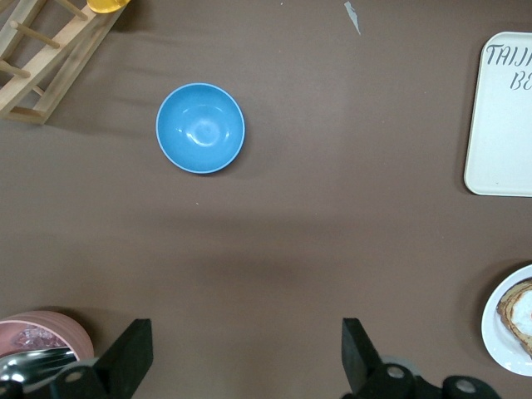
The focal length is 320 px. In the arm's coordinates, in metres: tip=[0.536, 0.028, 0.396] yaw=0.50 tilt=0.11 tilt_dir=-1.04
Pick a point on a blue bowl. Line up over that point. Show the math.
Blue bowl: pixel (200, 126)
Going straight down, the gripper lands at: (261, 194)
Offset right in the image ≈ -0.096 m
Offset up in the image ≈ 0.115 m
Image right, in the arm's axes = (cos(yaw), sin(yaw)) = (cos(0.50), sin(0.50)) = (0.878, 0.479)
Image up, in the arm's axes = (-sin(yaw), cos(yaw)) = (-0.479, 0.878)
Move = offset right × image right + offset up × image up = -0.096 × (0.878, 0.479) + 0.115 × (-0.479, 0.878) = (-0.139, 0.055) m
New position = tip + move = (0.536, 0.028) + (-0.139, 0.055) = (0.397, 0.083) m
Distance to move = √((-0.139)² + 0.055²) = 0.149 m
Already lined up (within 0.02 m)? 0.149 ≥ 0.02, so no
